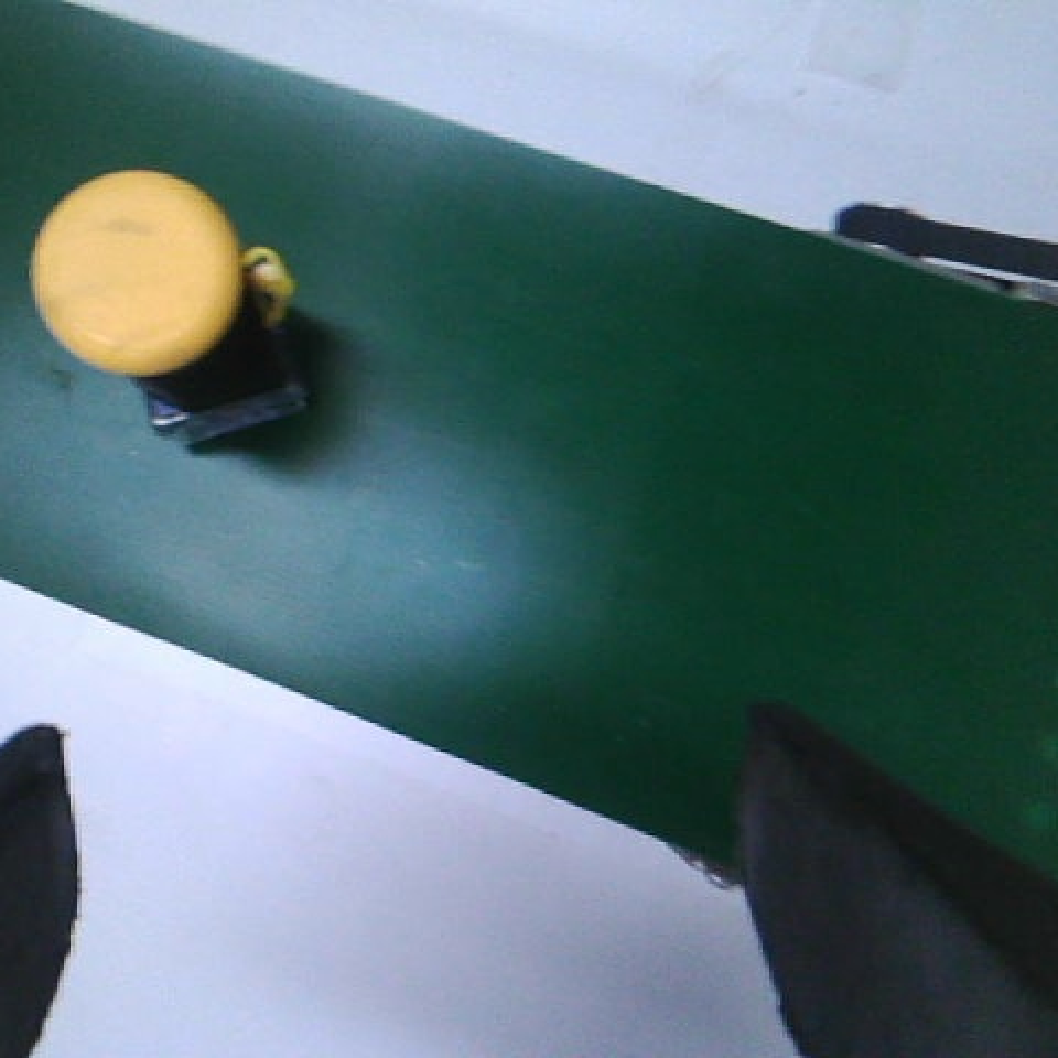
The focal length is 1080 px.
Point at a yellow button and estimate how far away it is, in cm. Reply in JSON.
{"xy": [137, 276], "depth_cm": 18.5}
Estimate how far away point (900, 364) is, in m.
0.258
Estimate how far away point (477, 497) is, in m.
0.259
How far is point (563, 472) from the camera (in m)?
0.259
